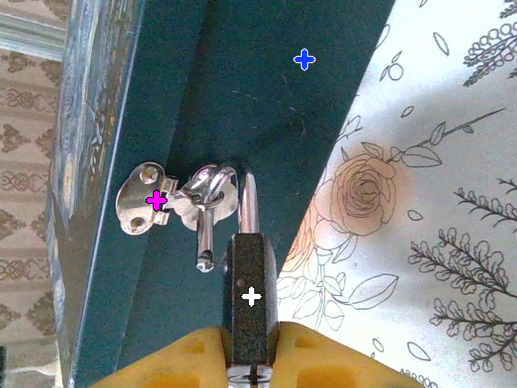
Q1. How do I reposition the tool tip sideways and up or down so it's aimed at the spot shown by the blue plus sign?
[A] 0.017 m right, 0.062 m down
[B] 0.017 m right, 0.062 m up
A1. B

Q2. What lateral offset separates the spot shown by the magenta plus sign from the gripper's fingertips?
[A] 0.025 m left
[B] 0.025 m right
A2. A

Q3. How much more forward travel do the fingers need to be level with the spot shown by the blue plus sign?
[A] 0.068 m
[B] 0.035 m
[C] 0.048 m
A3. C

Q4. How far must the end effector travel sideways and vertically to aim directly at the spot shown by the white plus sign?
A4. 0.001 m right, 0.014 m up.

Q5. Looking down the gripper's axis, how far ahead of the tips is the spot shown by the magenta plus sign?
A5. 0.027 m.

